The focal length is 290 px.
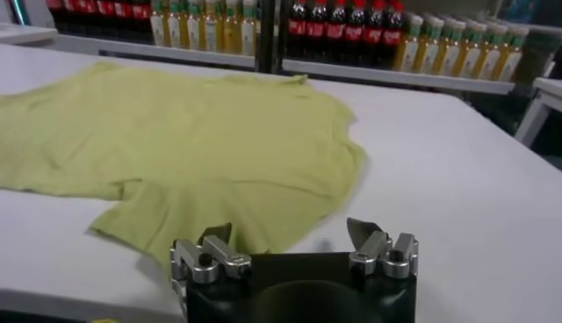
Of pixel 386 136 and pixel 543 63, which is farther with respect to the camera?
pixel 543 63

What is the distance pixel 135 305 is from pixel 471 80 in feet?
4.175

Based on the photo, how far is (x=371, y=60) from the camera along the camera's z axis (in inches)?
44.42

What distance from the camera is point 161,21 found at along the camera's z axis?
3.717ft

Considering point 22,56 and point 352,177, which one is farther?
point 22,56

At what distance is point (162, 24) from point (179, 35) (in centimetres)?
7.8

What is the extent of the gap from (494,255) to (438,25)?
1.037 metres

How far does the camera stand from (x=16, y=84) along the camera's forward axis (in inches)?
19.56

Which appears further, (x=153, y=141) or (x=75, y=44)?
(x=75, y=44)

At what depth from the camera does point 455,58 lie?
3.533ft

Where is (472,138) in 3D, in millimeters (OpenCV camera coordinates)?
(310, -44, 474)

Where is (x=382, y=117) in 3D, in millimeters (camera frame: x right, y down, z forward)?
(174, -85, 517)

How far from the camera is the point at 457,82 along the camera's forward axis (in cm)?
109.3

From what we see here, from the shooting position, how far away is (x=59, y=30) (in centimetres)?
119.6

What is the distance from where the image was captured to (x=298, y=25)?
1085mm

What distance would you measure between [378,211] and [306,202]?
74 millimetres

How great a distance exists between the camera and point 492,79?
109.5 cm
